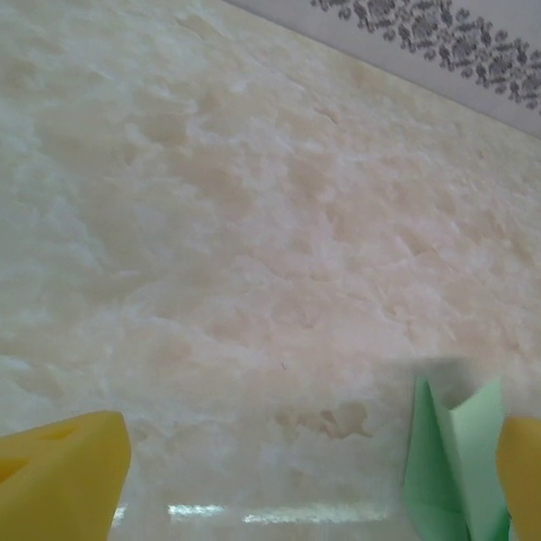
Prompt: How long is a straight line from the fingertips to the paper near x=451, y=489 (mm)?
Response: Approximately 312 mm.

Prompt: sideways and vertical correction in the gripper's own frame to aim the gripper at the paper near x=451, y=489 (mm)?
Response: 110 mm to the right, 236 mm down.

